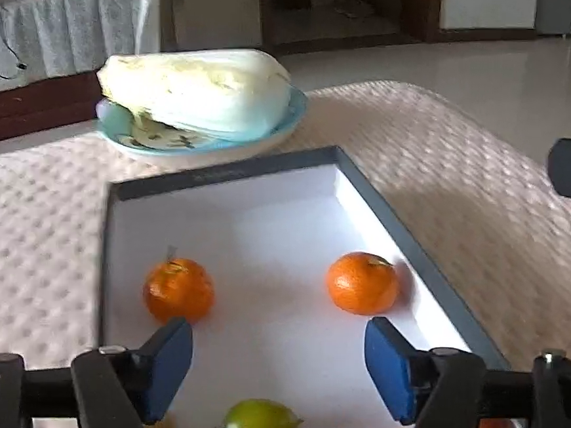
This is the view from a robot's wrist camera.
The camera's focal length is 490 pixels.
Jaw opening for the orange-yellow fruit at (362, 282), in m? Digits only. 0.041
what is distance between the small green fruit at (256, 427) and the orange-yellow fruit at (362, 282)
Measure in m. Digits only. 0.104
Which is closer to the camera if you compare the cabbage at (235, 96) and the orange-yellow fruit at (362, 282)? orange-yellow fruit
